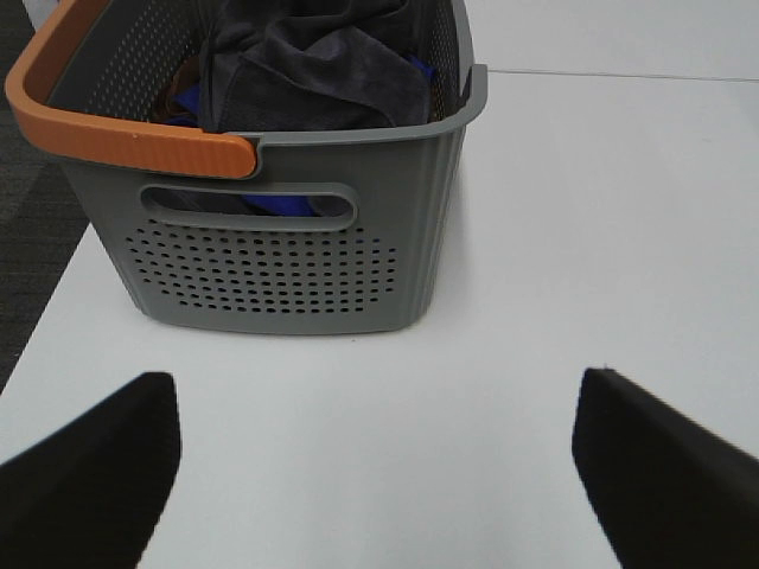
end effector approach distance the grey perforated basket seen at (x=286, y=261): 24 cm.
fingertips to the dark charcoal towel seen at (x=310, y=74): 43 cm.
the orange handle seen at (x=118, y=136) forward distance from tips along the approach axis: 19 cm.
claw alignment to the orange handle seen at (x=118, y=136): 12 cm to the left, then 3 cm up.
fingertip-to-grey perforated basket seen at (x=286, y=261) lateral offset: 5 cm to the left.
